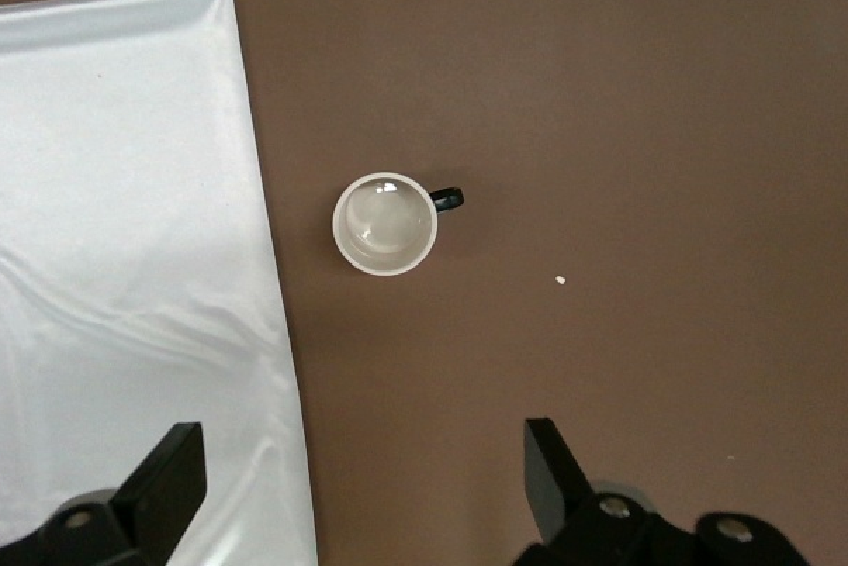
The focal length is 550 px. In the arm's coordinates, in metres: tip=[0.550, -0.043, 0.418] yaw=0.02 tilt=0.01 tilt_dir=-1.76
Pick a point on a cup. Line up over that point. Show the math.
Cup: at (384, 217)
Spot straight below the gripper: (388, 238)
Gap right in the picture ≈ -0.004 m
Gap up in the picture ≈ 0.022 m
Picture right, in the arm's axes = (cos(yaw), sin(yaw)) = (cos(0.02), sin(0.02)) = (1.000, 0.020)
Picture up, in the arm's axes = (-sin(yaw), cos(yaw)) = (-0.020, 1.000)
Move = gap right × picture right + gap up × picture up = -0.004 × (1.000, 0.020) + 0.022 × (-0.020, 1.000) = (-0.004, 0.022) m
New position = tip + move = (0.550, -0.043) + (-0.004, 0.022) = (0.546, -0.021) m
Distance to move = √((-0.004)² + 0.022²) = 0.022 m
Lined up to begin with (within 0.02 m)? 0.022 ≥ 0.02, so no
